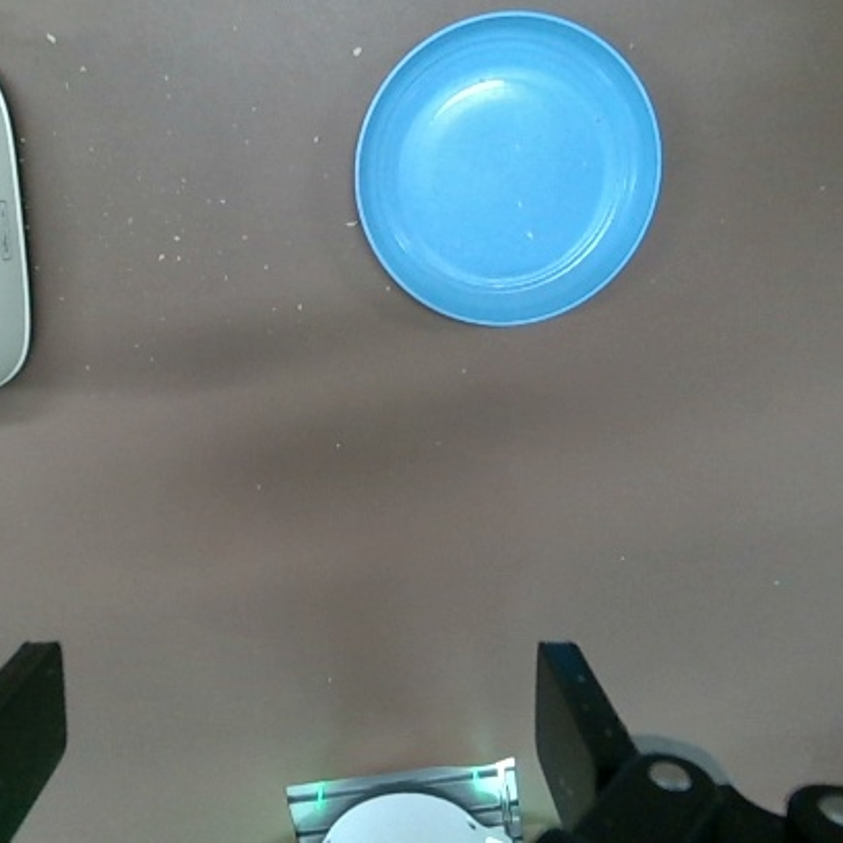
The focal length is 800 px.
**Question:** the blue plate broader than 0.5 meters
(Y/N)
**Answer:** N

